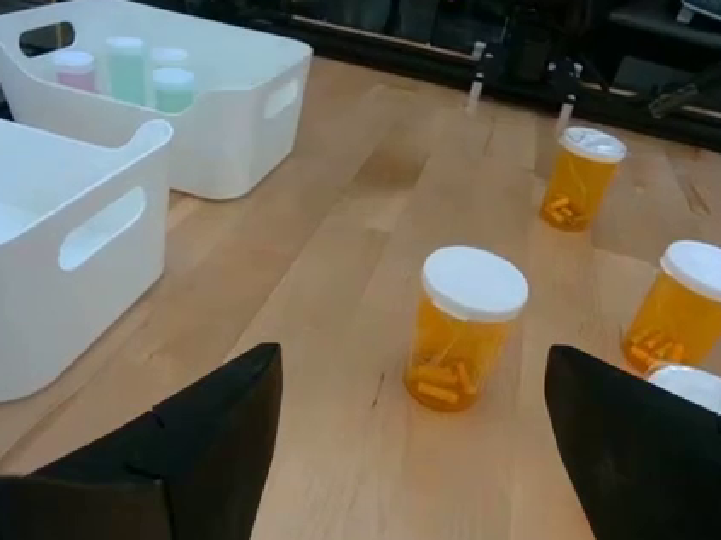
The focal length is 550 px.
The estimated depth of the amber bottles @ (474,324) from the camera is 9.1 in.
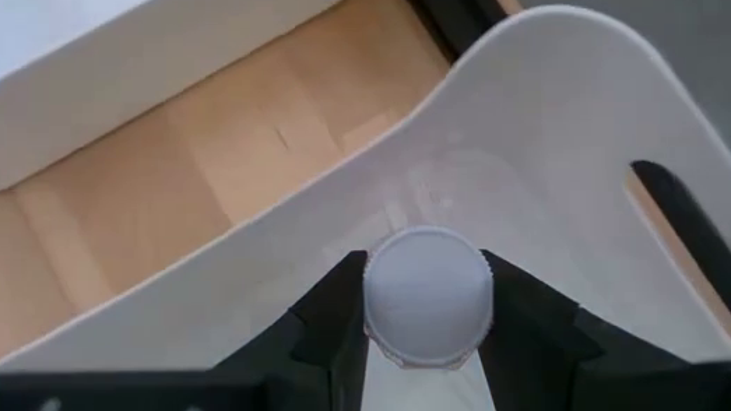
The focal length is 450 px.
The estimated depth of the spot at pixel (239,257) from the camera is 6.0 in.
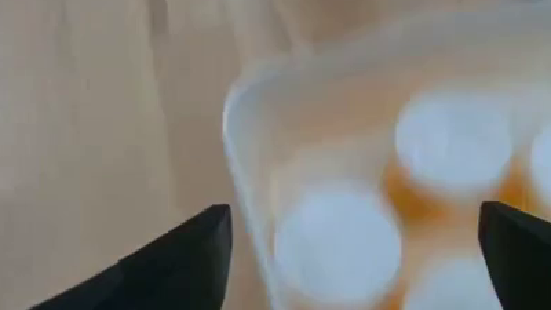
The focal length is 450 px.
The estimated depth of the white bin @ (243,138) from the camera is 9.6 in.
